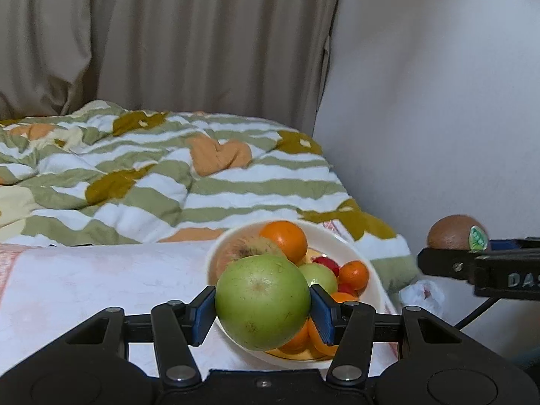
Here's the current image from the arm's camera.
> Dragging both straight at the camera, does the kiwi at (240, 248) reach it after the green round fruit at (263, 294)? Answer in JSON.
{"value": "yes"}
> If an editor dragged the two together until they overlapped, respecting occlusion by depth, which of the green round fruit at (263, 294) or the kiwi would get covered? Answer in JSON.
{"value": "the kiwi"}
